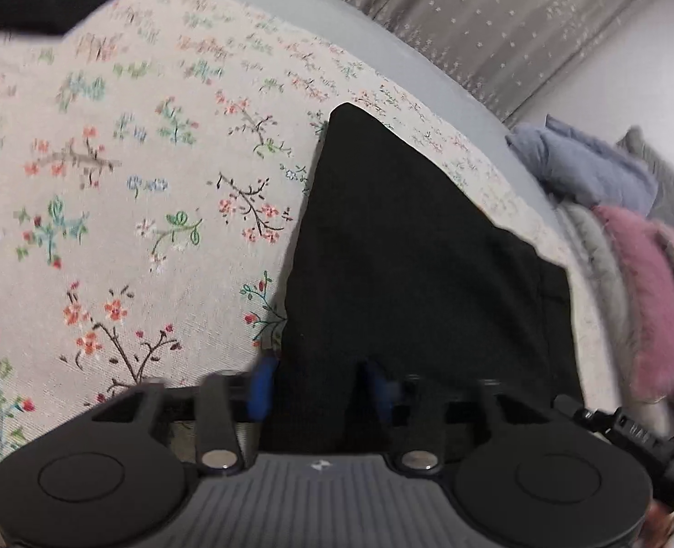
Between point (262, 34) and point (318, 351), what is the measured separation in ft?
1.283

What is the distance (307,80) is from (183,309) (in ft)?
0.950

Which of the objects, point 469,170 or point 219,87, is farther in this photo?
point 469,170

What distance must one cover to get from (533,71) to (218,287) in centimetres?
250.6

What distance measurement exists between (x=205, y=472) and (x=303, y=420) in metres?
0.078

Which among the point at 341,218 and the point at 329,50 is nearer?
the point at 341,218

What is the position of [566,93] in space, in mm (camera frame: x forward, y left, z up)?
(1694, -1579, 1243)

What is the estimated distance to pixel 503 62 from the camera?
5.680 feet

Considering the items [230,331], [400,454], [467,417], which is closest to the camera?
[400,454]

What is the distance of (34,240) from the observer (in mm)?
103

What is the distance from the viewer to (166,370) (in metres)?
0.115

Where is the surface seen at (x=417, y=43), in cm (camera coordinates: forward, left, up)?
(174.5, -52.0, 144.8)

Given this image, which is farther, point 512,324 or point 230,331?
point 512,324

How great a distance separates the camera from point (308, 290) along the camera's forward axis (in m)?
0.168

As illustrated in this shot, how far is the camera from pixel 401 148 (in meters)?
0.306

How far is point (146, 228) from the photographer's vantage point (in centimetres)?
14.0

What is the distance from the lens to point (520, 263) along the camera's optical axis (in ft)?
0.958

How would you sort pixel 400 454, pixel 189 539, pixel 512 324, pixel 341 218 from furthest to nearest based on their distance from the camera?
pixel 512 324, pixel 341 218, pixel 400 454, pixel 189 539

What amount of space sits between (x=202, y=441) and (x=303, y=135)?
0.240m

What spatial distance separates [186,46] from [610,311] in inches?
35.13

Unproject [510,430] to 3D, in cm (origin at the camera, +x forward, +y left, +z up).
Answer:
(6.5, -4.0, -3.5)

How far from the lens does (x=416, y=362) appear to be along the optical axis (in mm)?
183

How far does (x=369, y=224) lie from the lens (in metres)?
0.222
